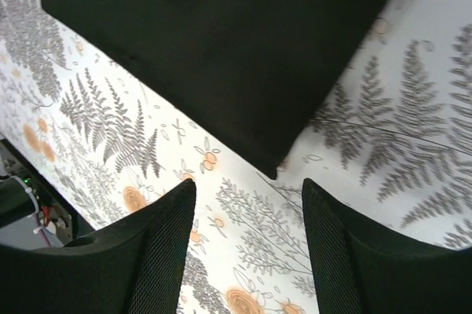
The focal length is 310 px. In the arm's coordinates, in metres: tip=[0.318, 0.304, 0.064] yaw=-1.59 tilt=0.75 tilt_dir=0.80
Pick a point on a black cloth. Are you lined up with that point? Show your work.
Black cloth: pixel (244, 39)
Spot straight below the gripper: (294, 150)
Gap right in the image: about -0.031 m
Gap up in the image: about 0.063 m
Image right, in the arm's axes = (cos(yaw), sin(yaw)) = (cos(-1.59), sin(-1.59)) = (-0.019, -1.000)
Image up, in the arm's axes = (-sin(yaw), cos(yaw)) = (1.000, -0.019)
Move = gap right * image right + gap up * image up = -0.031 * (-0.019, -1.000) + 0.063 * (1.000, -0.019) = (0.064, 0.030) m
Target = tip + move = (0.318, 0.304) + (0.064, 0.030) = (0.382, 0.334) m
Distance to move = sqrt(0.064^2 + 0.030^2) = 0.071 m
Lined up (within 0.02 m)? 0.071 >= 0.02, so no
